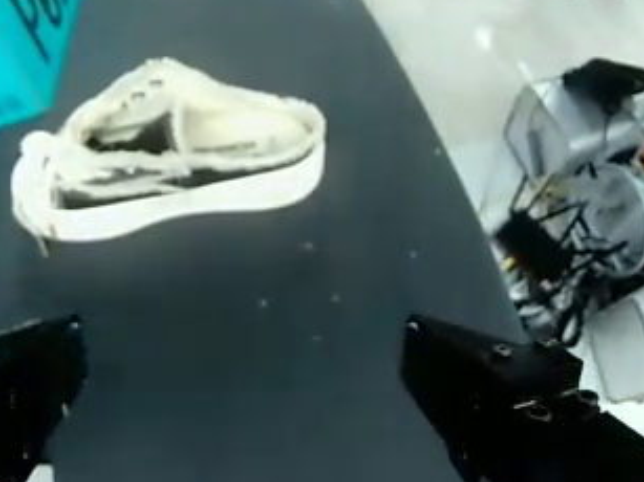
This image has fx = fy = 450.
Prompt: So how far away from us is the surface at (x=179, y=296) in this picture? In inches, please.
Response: 12.5 in

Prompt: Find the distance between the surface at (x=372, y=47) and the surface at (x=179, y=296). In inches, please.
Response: 12.1 in

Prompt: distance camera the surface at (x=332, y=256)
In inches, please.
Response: 13.0 in

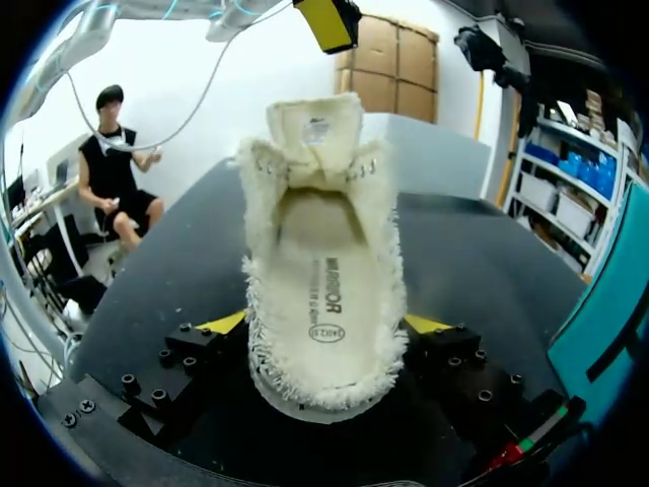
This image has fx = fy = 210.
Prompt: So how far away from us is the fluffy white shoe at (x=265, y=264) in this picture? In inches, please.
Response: 4.3 in

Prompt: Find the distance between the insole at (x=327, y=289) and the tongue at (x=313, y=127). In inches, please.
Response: 4.8 in

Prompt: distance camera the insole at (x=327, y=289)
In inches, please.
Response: 4.9 in

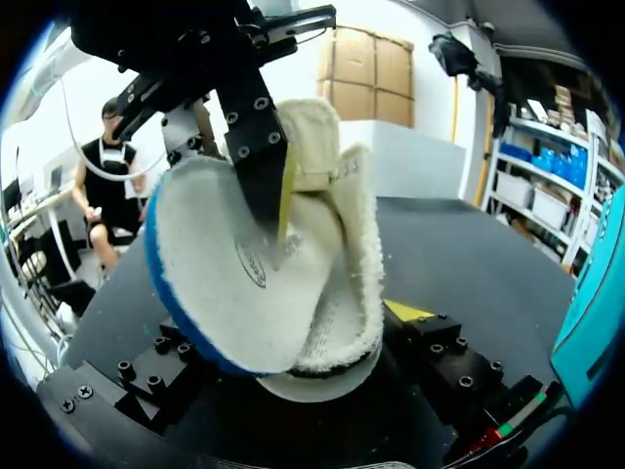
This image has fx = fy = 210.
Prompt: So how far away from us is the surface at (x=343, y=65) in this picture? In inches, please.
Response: 43.9 in

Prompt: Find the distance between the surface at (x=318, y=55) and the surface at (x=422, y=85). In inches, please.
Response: 36.2 in

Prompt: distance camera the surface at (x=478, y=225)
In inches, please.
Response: 11.6 in

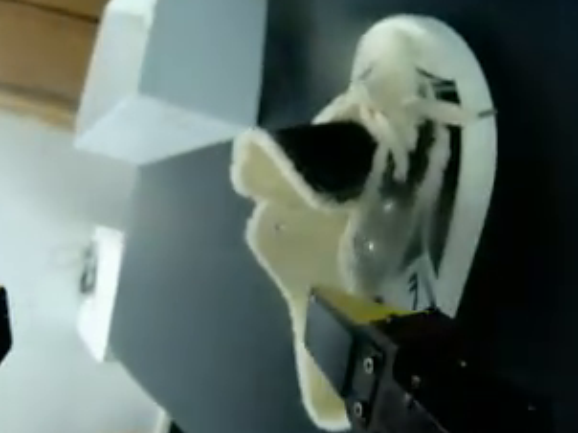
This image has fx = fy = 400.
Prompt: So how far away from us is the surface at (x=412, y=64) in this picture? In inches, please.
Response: 8.0 in

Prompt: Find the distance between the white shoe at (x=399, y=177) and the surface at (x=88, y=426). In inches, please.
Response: 72.9 in

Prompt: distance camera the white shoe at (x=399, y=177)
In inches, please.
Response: 7.6 in

